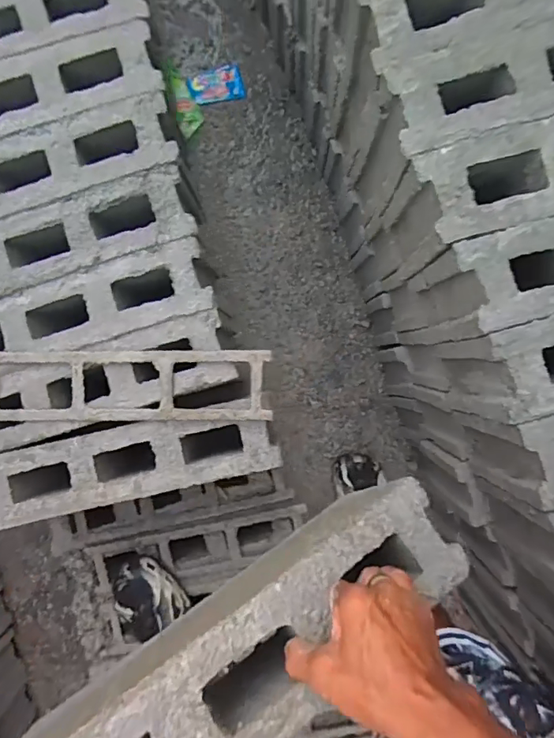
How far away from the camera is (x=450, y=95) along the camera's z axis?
20.36 inches

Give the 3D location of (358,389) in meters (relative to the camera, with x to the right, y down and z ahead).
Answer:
(0.184, 0.047, 1.130)

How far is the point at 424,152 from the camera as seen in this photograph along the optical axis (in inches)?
20.28

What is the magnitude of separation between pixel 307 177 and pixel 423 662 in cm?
102.2

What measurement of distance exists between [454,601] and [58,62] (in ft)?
4.101

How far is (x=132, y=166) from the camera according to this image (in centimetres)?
65.4

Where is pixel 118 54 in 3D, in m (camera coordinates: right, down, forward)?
(-0.206, -0.409, 0.654)

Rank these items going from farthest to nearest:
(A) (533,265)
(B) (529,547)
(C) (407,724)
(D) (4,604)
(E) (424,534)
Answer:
(D) (4,604), (B) (529,547), (A) (533,265), (E) (424,534), (C) (407,724)

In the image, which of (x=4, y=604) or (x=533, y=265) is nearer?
(x=533, y=265)

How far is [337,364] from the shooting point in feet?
3.689

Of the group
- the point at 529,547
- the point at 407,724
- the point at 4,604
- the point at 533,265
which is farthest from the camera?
the point at 4,604

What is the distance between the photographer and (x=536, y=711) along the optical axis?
49.0cm

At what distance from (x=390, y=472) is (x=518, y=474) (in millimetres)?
568

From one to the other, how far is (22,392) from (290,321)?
0.606 metres

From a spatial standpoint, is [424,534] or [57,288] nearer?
[424,534]

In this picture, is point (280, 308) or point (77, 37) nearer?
point (77, 37)

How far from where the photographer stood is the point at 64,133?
0.659 metres

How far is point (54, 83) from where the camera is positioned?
66.0 cm

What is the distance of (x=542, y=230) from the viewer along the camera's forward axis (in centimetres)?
51.5

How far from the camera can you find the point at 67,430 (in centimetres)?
66.1

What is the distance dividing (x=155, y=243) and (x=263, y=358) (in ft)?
0.672

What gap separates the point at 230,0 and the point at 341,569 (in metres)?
1.232

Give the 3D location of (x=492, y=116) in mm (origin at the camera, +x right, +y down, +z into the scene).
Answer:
(222, -261, 520)
